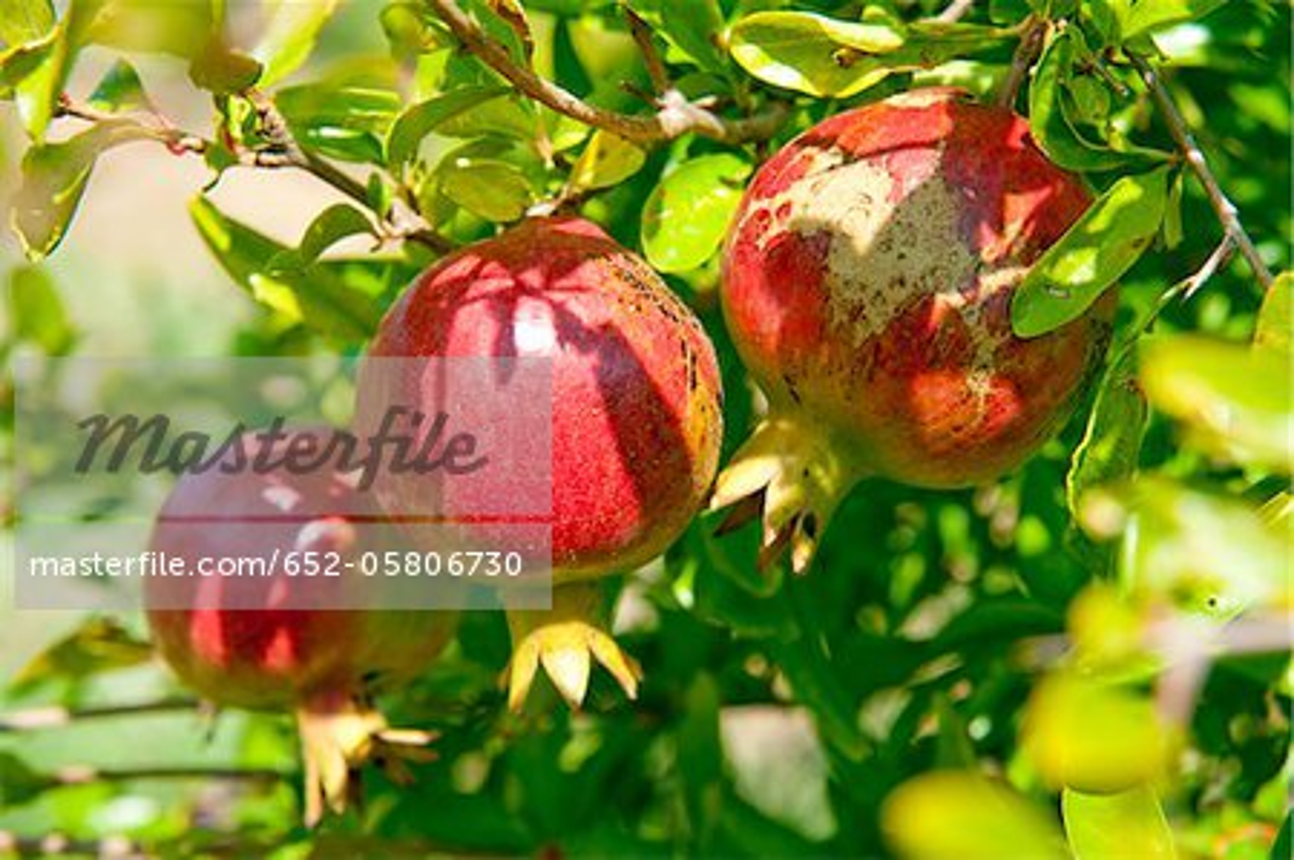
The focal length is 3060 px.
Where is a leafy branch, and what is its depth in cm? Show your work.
Position in the image: (263, 156)
Opposite edges: (64, 96), (452, 245)
Size in the image = √((452 - 64)² + (245 - 96)²) = 416 px
True size ≈ 9.2 cm
Distance = focal length · true size / size in the image = 3060 · 9.2 / 416 = 67.7 cm
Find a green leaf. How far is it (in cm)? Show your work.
Position in the image: (286, 289)
Opposite edges: (191, 214), (372, 332)
Size in the image = √((372 - 191)² + (332 - 214)²) = 216 px
True size ≈ 5.4 cm
Distance = focal length · true size / size in the image = 3060 · 5.4 / 216 = 76.5 cm
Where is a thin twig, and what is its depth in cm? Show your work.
Position in the image: (1200, 168)
Opposite edges: (1131, 53), (1269, 286)
Size in the image = √((1269 - 1131)² + (286 - 53)²) = 271 px
True size ≈ 5.7 cm
Distance = focal length · true size / size in the image = 3060 · 5.7 / 271 = 64.4 cm
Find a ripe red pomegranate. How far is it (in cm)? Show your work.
Position in the image: (596, 415)
Opposite edges: (533, 220), (631, 697)
Size in the image = √((631 - 533)² + (697 - 220)²) = 487 px
True size ≈ 10.3 cm
Distance = focal length · true size / size in the image = 3060 · 10.3 / 487 = 64.7 cm
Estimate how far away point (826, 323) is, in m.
0.64
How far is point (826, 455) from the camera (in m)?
0.67
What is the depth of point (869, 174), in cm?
64.1
